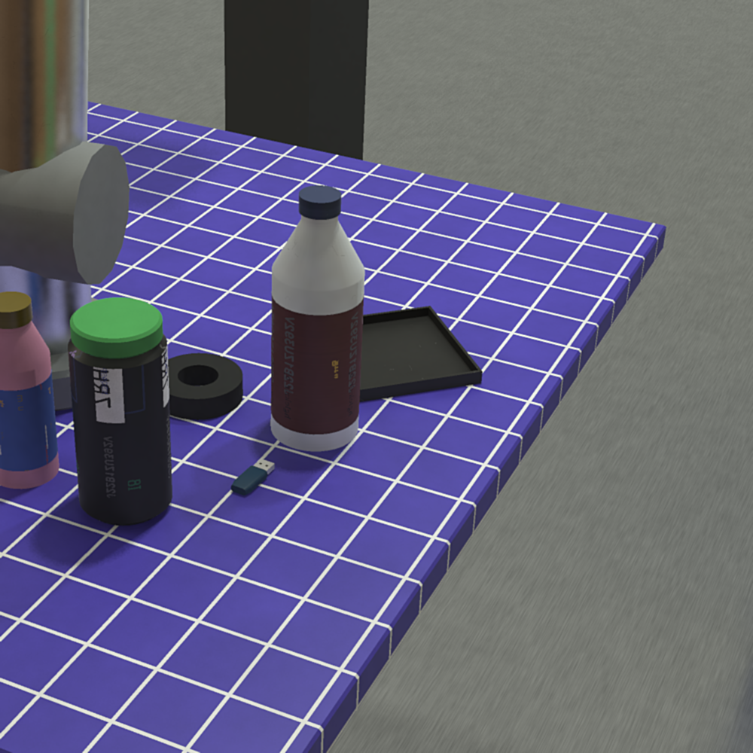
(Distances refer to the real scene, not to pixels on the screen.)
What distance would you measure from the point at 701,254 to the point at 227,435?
8.523 ft

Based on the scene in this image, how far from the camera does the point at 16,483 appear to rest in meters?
1.061

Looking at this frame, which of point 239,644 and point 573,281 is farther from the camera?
point 573,281

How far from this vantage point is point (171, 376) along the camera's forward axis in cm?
116.6

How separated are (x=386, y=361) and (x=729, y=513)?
1.574 meters

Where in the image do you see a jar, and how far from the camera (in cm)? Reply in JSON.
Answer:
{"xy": [120, 410], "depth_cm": 97.6}

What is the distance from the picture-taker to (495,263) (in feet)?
4.595

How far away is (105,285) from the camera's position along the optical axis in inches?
52.46

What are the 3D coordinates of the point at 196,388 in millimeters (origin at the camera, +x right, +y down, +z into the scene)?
(-138, 9, 1153)

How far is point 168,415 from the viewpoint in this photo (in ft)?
3.317

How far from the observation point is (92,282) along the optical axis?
44.18 inches

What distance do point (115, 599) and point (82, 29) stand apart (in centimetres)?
40.9

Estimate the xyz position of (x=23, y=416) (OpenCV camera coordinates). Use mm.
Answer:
(-243, 27, 1033)

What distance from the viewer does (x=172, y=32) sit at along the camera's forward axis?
4793mm

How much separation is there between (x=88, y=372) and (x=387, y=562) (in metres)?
0.235

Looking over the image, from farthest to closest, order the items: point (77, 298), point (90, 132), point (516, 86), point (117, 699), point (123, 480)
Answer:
point (516, 86)
point (90, 132)
point (77, 298)
point (123, 480)
point (117, 699)

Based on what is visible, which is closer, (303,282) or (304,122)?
(303,282)

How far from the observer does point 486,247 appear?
1.430 m
